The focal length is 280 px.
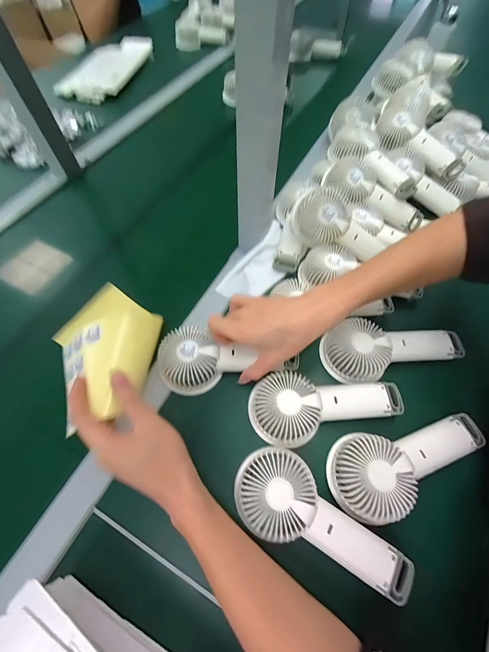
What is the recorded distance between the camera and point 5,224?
56.9cm

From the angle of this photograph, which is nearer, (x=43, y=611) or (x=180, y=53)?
(x=43, y=611)

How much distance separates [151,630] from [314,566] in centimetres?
16.7

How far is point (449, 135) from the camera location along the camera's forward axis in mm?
514

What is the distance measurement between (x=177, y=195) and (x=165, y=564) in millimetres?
623

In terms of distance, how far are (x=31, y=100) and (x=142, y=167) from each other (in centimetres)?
22.2

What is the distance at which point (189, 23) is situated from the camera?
856 mm

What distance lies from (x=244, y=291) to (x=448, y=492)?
0.358 metres

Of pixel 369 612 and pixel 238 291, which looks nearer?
pixel 369 612

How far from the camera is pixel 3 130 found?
0.584m

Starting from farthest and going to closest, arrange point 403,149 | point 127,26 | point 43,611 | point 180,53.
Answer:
point 127,26 → point 180,53 → point 403,149 → point 43,611

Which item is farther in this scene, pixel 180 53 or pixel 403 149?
pixel 180 53

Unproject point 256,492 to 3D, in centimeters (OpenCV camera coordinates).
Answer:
(1.3, 17.2, 28.8)

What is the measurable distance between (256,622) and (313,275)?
0.387 m

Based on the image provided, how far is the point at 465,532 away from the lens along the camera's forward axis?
0.285 metres

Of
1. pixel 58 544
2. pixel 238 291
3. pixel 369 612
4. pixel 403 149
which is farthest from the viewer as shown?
pixel 403 149

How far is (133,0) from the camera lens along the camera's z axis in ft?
3.250

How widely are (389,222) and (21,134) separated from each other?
0.764 metres

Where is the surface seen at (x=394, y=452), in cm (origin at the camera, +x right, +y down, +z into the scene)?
(16.5, 13.9, 30.7)

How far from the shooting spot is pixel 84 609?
241 millimetres

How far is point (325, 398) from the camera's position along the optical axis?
33.7cm

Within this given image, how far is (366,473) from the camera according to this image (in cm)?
29.1

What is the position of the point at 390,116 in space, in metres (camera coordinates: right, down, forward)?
(0.283, -0.404, 0.540)
